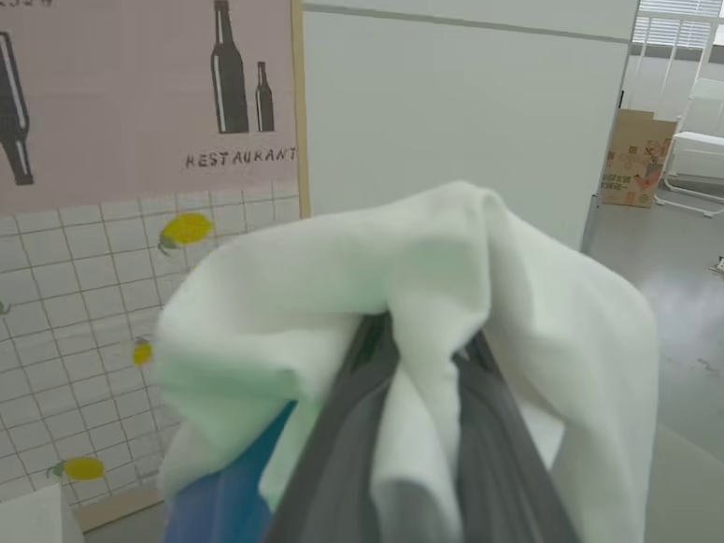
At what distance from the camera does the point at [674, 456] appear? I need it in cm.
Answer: 56.8
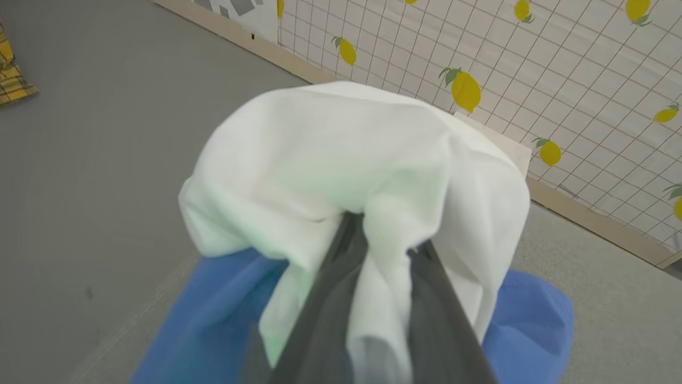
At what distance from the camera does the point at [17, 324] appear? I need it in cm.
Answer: 52.7
